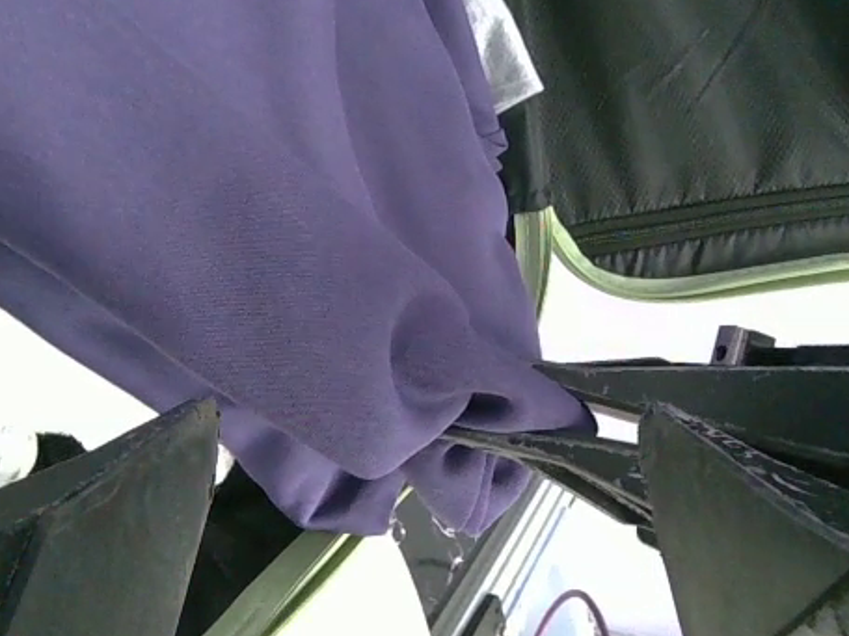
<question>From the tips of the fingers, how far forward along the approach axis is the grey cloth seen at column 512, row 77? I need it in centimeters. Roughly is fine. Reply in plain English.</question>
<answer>Along the gripper's pointing direction, the grey cloth seen at column 512, row 77 lies ahead of the fingertips by 30 centimeters.</answer>
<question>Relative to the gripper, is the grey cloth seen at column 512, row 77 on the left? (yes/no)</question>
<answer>no</answer>
